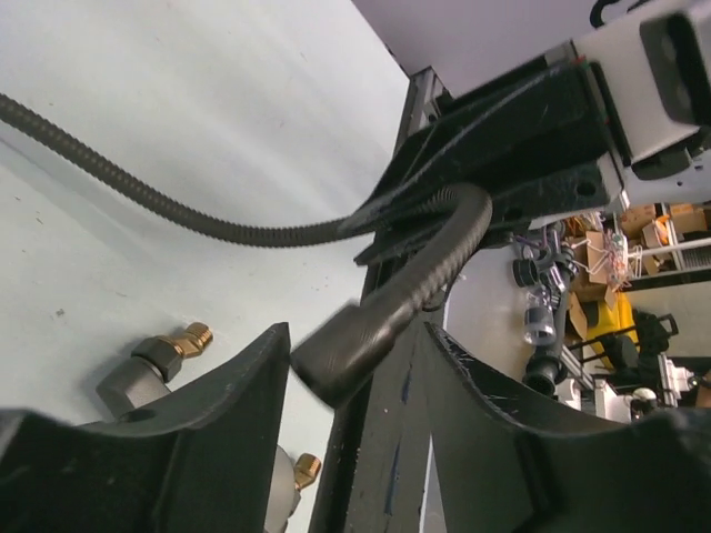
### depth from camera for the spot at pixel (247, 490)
About 0.091 meters

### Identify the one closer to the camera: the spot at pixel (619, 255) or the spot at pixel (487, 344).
The spot at pixel (487, 344)

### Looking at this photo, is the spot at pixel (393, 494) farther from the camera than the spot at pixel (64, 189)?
Yes

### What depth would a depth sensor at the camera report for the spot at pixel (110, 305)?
About 0.282 meters

